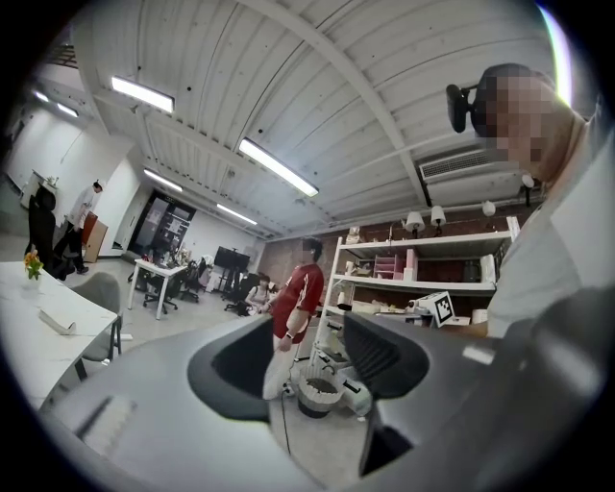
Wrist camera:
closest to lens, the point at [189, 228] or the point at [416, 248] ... The point at [416, 248].
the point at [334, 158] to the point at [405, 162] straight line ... 0.92 meters.
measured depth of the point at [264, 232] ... 5.31 meters.
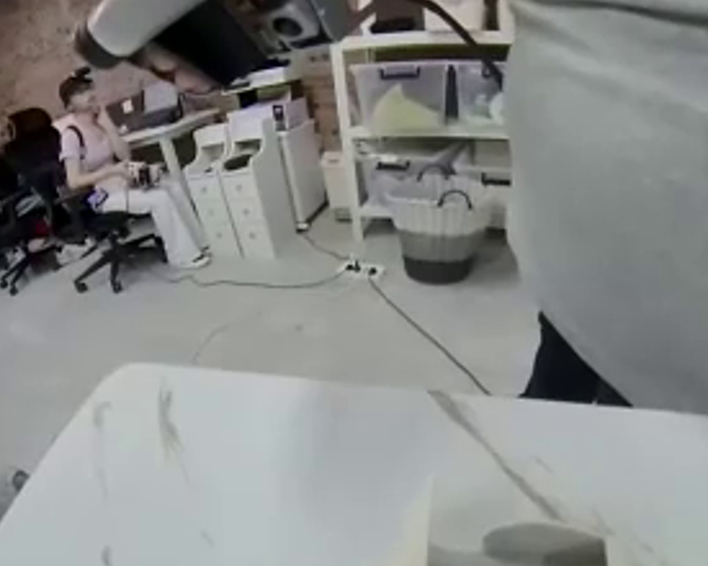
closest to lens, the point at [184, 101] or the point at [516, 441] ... The point at [516, 441].
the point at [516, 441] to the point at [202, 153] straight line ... 2.43 meters.
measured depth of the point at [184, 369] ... 0.26 meters.
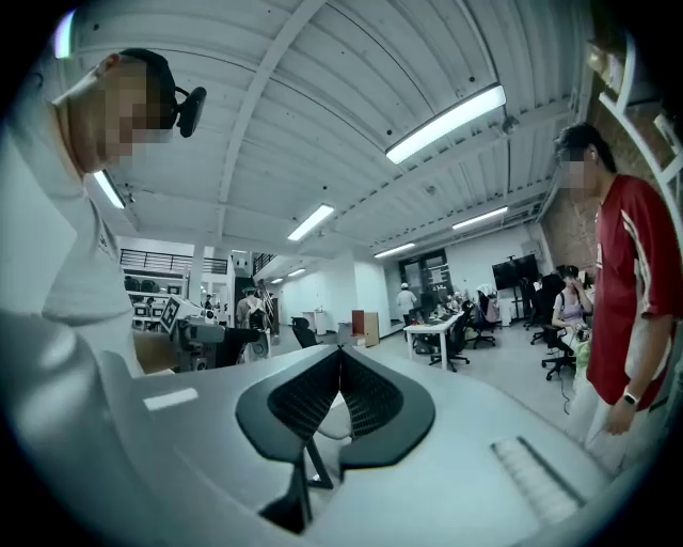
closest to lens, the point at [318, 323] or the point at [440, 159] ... The point at [440, 159].
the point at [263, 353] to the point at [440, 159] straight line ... 3.82 meters.
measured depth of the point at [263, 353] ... 2.28 meters.
